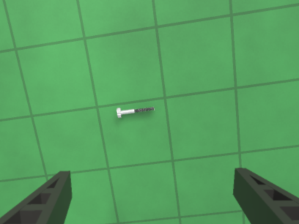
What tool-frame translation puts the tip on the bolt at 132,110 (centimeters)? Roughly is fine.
1 cm to the left, then 1 cm up, then 8 cm forward
